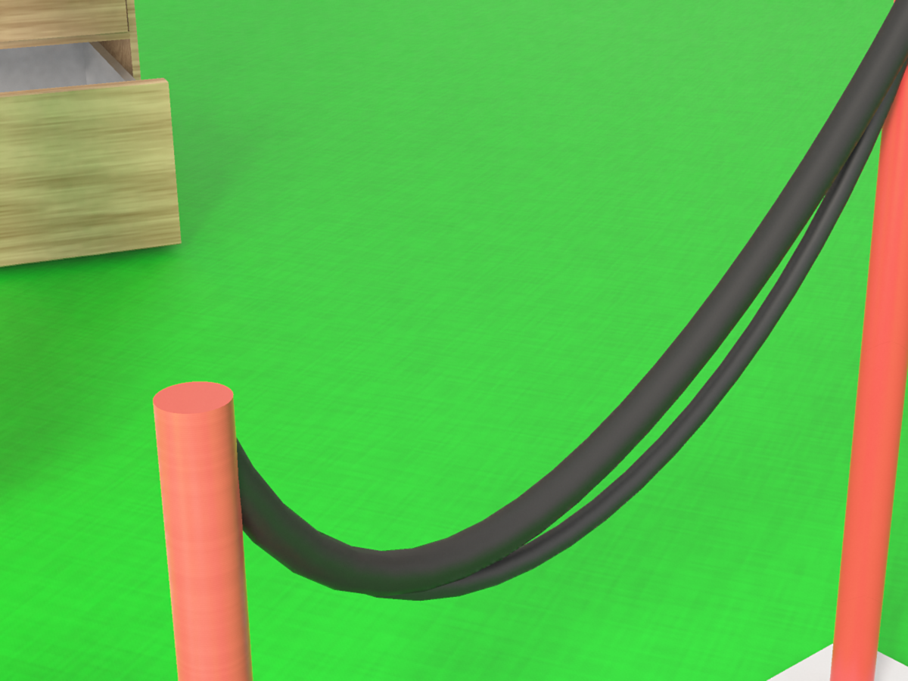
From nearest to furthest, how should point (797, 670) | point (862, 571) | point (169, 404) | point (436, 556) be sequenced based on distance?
point (169, 404)
point (436, 556)
point (862, 571)
point (797, 670)

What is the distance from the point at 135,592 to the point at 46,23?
0.626 metres

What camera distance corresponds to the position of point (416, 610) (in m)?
0.672

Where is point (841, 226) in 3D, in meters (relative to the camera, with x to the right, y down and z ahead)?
(0.293, -0.086, 1.171)

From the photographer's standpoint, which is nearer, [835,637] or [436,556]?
[436,556]

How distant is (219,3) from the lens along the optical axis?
6.996 feet

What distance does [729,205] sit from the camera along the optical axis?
1.225 meters

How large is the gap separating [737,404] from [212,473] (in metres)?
0.563

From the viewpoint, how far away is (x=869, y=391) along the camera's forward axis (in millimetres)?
527

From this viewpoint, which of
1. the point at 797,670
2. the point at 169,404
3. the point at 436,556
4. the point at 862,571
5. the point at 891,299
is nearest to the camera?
the point at 169,404

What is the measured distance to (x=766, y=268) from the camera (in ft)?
1.519

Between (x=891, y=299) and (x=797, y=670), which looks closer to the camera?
(x=891, y=299)

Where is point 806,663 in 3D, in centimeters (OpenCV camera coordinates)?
(13.8, 12.6, 60.5)

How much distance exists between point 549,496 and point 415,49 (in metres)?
1.440

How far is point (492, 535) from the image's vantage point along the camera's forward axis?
1.387 ft

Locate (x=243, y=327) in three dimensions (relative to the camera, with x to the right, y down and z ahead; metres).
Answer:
(-0.135, -0.008, 0.989)

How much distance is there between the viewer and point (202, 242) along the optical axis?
1.151 metres

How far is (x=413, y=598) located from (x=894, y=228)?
208 millimetres

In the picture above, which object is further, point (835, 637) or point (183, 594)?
point (835, 637)

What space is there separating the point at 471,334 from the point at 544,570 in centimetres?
29.2

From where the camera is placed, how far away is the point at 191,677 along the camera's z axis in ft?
1.214

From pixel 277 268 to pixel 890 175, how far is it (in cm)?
65.3

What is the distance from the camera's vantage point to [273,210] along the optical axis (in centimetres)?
122.5
